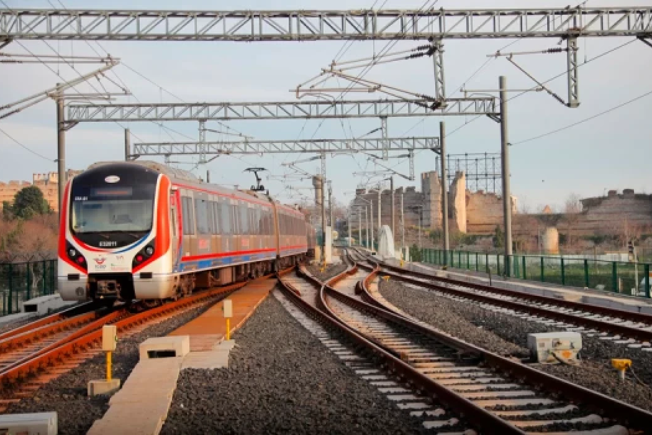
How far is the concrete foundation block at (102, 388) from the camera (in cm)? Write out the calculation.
Edge pixels: (87, 387), (120, 385)
Physical size: about 38.0 cm
Size in the image = sqrt((120 - 87)^2 + (387 - 385)^2) = 33 px
Focal length: about 790 px
Distance = focal length * physical size / size in the image = 790 * 38.0 / 33 = 909.7 cm
